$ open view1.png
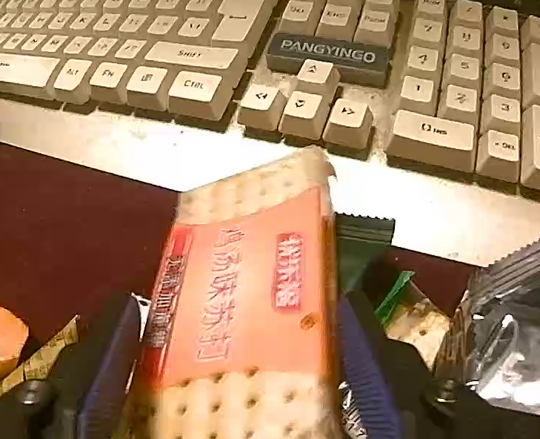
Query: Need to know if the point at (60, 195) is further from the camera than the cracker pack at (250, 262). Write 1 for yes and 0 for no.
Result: 1
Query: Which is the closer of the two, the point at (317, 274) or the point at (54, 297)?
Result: the point at (317, 274)
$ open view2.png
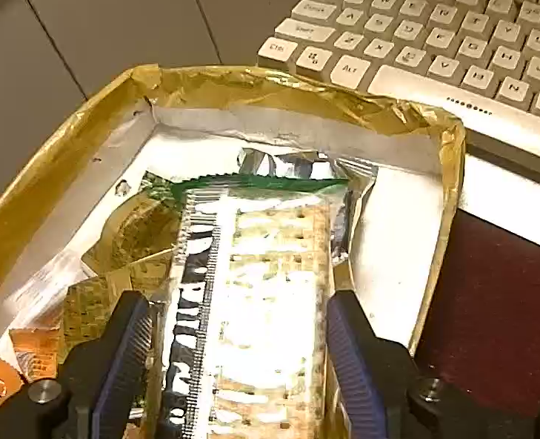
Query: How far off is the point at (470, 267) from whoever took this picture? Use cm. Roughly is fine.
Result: 18 cm
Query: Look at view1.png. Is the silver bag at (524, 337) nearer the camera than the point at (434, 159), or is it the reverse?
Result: the silver bag at (524, 337)
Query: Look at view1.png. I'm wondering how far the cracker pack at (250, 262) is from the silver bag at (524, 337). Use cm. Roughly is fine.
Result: 8 cm
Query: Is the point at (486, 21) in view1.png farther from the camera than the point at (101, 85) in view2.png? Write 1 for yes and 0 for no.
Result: 0
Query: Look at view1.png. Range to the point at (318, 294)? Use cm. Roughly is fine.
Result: 11 cm
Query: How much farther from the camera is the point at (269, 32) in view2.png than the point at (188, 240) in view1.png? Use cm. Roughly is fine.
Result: 116 cm
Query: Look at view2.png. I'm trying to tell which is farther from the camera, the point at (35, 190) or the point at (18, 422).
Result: the point at (35, 190)
